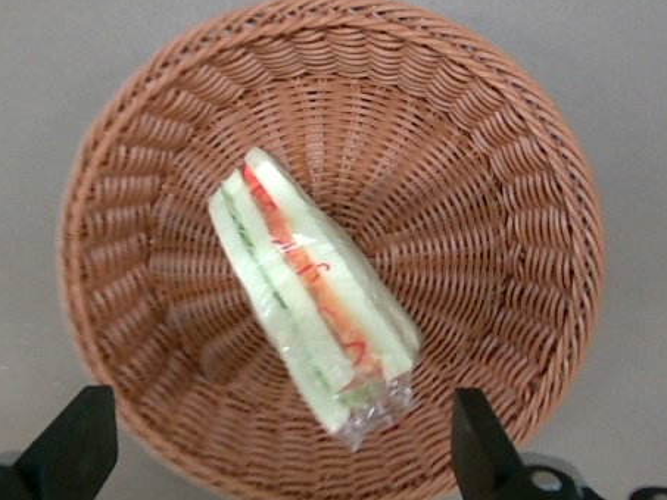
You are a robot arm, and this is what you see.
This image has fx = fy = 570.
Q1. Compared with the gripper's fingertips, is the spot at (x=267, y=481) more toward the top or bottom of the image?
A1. bottom

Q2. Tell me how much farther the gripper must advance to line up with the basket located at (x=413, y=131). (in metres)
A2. 0.183m

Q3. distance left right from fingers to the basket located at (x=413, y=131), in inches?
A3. right by 2.4in

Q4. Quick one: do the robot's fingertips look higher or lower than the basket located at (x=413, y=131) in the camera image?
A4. lower

